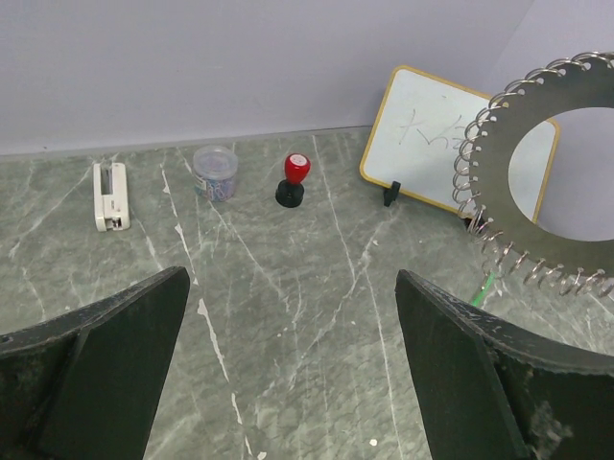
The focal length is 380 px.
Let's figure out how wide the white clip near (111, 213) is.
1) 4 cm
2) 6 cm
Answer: 1
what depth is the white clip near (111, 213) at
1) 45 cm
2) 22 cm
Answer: 1
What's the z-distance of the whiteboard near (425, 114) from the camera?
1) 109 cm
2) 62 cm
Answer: 2
